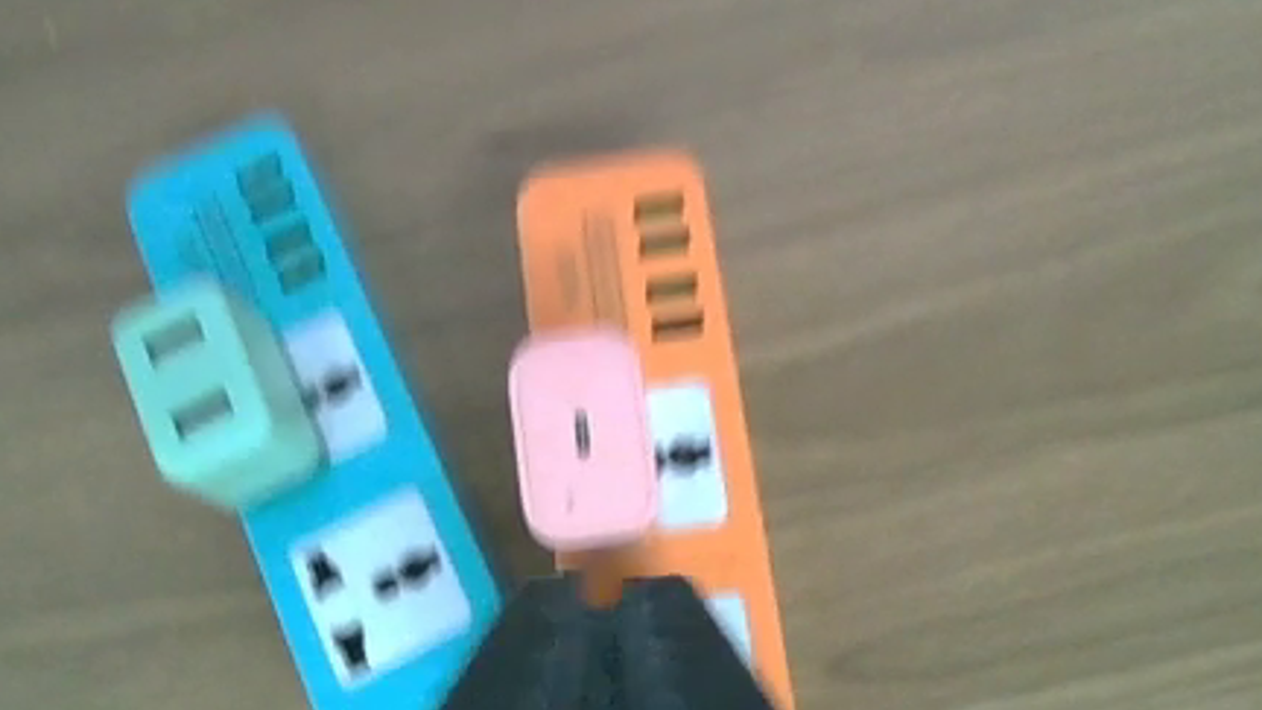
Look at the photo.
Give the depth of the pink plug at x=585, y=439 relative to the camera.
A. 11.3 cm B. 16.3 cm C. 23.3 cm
C.
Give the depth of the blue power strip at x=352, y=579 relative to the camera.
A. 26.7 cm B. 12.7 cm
A.
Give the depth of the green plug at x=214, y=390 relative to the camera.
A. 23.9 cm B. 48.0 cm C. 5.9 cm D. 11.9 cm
A.
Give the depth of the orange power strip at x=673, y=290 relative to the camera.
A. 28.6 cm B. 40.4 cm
A.
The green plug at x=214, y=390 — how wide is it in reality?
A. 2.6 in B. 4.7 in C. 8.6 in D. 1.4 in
D.
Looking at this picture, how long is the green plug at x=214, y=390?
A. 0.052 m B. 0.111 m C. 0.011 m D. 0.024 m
A.
